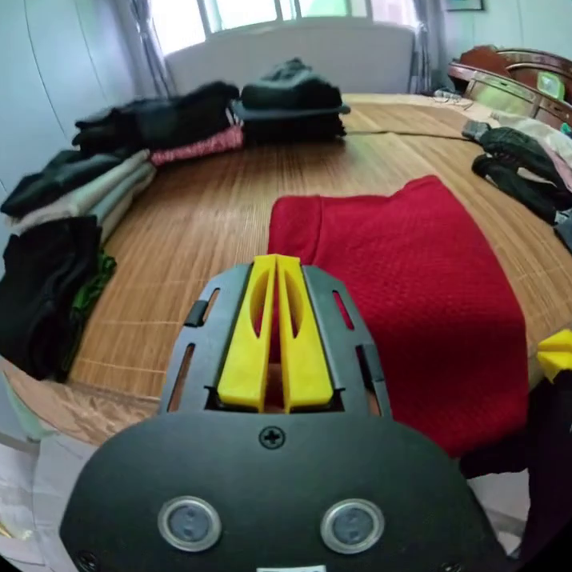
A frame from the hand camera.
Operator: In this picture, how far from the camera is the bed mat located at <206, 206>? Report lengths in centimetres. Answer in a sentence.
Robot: From the lens, the bed mat located at <206, 206> is about 54.0 centimetres away.
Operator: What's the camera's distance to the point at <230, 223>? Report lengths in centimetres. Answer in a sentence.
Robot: The distance between the lens and the point at <230, 223> is 48.0 centimetres.
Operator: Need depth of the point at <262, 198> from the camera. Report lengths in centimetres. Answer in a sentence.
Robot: The distance from the camera to the point at <262, 198> is 52.6 centimetres.
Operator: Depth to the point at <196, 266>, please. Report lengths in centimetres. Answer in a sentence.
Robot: The distance from the camera to the point at <196, 266> is 41.0 centimetres.
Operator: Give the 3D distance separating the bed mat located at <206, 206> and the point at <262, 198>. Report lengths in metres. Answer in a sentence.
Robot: The 3D distance between the bed mat located at <206, 206> and the point at <262, 198> comes to 0.153 metres.
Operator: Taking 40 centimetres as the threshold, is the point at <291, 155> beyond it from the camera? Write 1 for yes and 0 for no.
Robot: 1
